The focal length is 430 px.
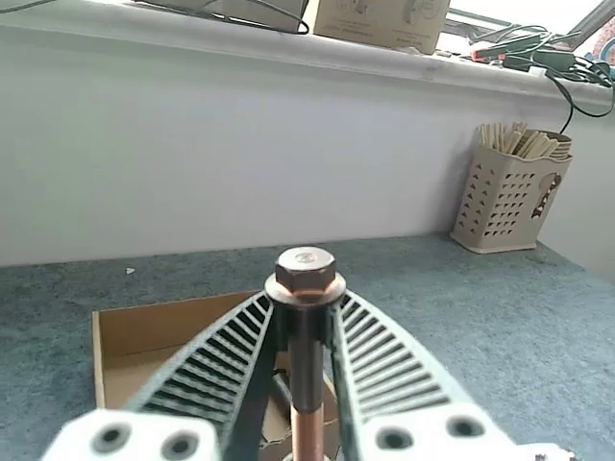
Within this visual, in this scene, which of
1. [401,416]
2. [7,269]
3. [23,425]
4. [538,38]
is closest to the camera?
[401,416]

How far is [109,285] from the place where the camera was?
45.4 centimetres

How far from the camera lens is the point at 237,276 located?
508 mm

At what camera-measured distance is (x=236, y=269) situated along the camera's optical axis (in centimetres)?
52.0

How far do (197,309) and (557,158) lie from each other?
531mm

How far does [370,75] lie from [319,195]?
16.2 cm

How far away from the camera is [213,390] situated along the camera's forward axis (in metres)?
0.090

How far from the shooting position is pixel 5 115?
0.395m

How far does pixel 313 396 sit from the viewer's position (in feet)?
0.428

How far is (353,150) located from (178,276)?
0.269m

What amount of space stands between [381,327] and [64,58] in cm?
41.3

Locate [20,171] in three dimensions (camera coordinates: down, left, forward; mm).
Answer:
(-57, 277, 421)

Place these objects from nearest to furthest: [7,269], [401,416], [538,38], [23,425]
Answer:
1. [401,416]
2. [23,425]
3. [7,269]
4. [538,38]

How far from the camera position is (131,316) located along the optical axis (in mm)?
354

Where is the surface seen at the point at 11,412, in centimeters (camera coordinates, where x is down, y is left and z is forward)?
(13.0, 21.1, 30.7)

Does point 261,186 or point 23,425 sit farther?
point 261,186

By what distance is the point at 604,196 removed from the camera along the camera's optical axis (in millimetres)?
797

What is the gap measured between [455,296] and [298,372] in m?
0.461

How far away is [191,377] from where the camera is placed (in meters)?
0.093

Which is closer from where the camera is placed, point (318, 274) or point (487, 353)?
point (318, 274)

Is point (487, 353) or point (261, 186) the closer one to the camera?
point (487, 353)

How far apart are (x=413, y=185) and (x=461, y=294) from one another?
0.175 meters

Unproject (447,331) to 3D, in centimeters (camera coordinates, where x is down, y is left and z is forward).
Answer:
(11.1, -15.3, 47.5)
